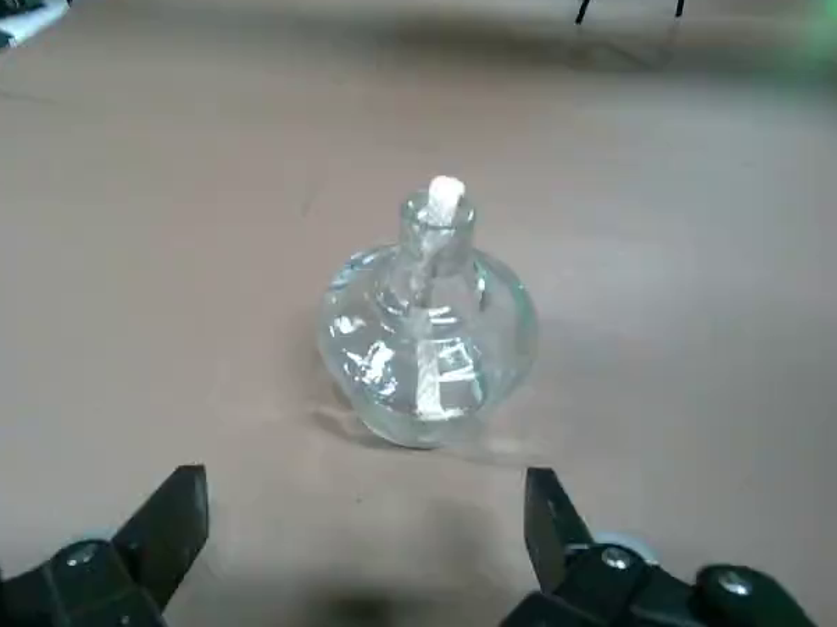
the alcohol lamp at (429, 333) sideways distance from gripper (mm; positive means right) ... 19
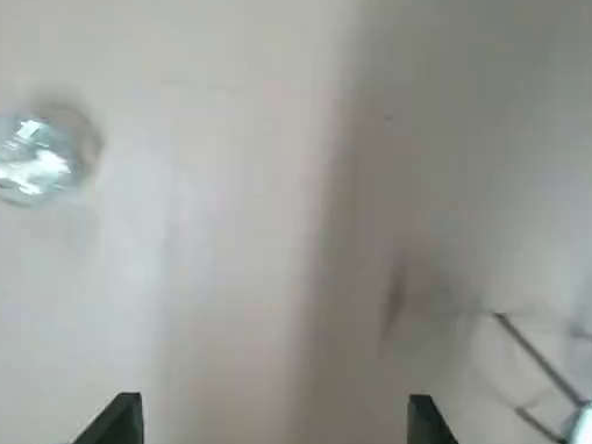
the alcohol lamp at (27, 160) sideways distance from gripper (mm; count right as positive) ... -243
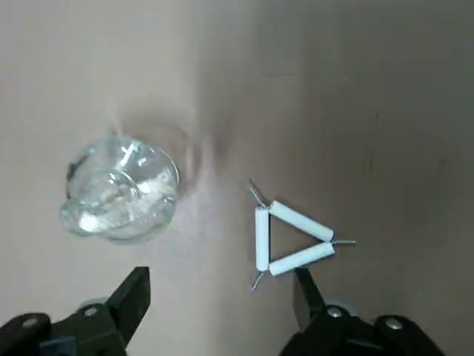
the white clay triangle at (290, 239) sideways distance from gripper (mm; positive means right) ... 51
